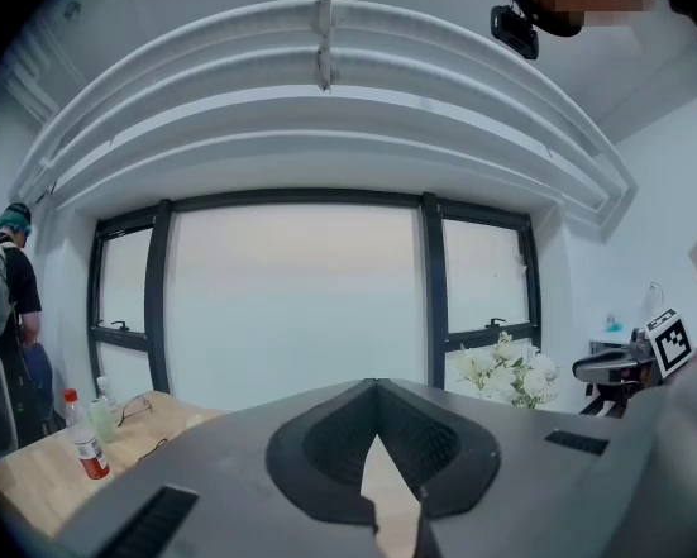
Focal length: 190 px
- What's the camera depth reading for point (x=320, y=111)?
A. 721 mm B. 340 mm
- A. 721 mm
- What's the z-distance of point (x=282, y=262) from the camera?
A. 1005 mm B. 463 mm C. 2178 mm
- A. 1005 mm
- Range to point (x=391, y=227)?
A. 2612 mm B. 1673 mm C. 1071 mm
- C. 1071 mm
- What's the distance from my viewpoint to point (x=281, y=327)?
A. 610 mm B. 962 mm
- B. 962 mm
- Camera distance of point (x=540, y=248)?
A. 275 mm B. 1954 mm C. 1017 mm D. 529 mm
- C. 1017 mm
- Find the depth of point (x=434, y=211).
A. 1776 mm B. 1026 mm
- B. 1026 mm
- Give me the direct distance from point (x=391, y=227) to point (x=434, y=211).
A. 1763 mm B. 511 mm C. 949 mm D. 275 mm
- D. 275 mm
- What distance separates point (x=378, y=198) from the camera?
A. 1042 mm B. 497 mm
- A. 1042 mm
